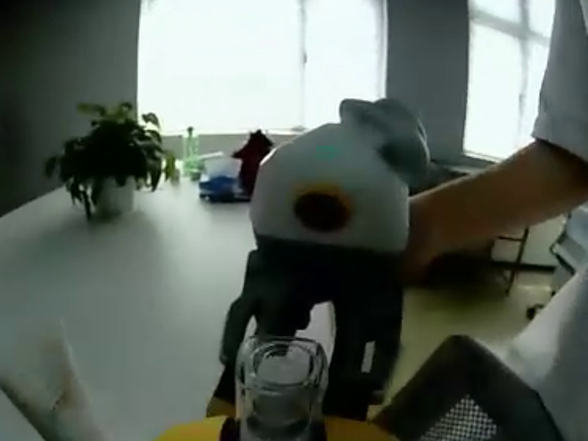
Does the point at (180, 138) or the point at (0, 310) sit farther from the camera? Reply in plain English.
In terms of distance to the camera, between the point at (180, 138) and the point at (0, 310) the larger belongs to the point at (180, 138).
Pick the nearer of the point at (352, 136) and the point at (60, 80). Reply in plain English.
Checking the point at (352, 136) against the point at (60, 80), the one with less depth is the point at (352, 136).
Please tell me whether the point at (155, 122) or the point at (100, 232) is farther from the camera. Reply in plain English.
Given the point at (155, 122) and the point at (100, 232), the farther one from the lens is the point at (155, 122).
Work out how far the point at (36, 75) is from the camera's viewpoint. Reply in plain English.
The camera is separated from the point at (36, 75) by 200.2 centimeters.
